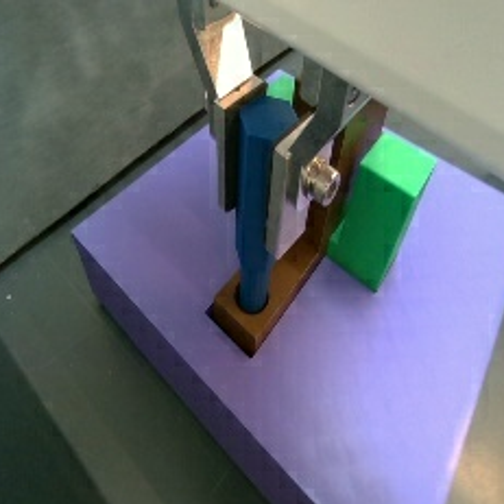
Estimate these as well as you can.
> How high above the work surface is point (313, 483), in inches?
Its height is 2.1 inches.
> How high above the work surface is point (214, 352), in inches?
Its height is 2.1 inches.
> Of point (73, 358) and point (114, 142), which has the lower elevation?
It's point (73, 358).
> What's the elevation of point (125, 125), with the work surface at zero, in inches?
Its height is 1.0 inches.
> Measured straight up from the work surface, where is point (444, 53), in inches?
Its height is 7.3 inches.
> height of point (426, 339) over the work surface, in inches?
It's 2.1 inches up.
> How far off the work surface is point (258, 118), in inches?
Its height is 5.7 inches.
